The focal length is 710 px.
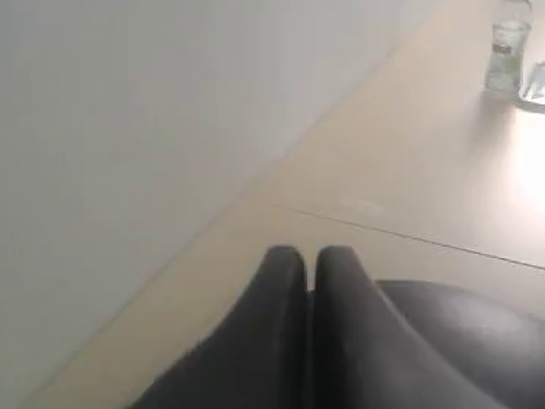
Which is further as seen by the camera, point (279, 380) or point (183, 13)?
point (183, 13)

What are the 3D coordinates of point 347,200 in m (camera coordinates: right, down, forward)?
(0.097, -0.005, 0.929)

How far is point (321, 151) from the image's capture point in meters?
1.051

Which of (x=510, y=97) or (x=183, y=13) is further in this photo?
(x=510, y=97)

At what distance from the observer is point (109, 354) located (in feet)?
2.330

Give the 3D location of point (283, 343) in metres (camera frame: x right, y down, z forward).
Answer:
(0.001, 0.016, 0.086)

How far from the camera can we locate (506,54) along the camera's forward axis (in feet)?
3.574

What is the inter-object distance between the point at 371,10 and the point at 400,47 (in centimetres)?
25.7

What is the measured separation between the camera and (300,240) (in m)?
0.836

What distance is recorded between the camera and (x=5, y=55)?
52.4 cm

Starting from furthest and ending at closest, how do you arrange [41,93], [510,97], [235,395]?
[510,97]
[41,93]
[235,395]

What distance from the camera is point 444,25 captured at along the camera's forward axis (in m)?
1.486

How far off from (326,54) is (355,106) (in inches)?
7.12

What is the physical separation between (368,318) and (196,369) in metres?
0.024

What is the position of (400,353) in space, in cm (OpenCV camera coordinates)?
(1.5, 1.7, 8.3)

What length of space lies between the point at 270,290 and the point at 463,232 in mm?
780

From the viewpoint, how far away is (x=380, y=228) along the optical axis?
0.866m

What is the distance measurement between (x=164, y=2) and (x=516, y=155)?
56.7 centimetres

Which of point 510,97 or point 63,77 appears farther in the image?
point 510,97

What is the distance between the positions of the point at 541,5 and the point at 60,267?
1.324 metres

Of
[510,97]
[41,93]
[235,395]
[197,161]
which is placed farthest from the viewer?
[510,97]

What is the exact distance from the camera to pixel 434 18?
1.526m

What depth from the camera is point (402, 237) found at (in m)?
0.849
